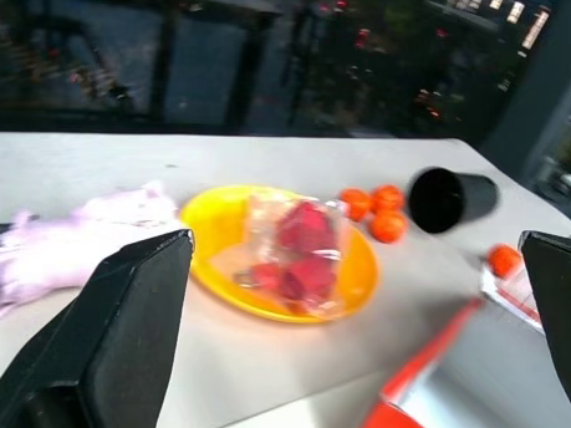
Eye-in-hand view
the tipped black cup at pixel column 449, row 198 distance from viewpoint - 61.1 centimeters.
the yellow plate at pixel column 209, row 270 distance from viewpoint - 41.9 centimeters.
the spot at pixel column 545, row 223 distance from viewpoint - 72.5 centimeters.
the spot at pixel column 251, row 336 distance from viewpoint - 38.6 centimeters.
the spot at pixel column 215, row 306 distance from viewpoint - 40.1 centimeters.
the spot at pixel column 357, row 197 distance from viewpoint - 56.6 centimeters.
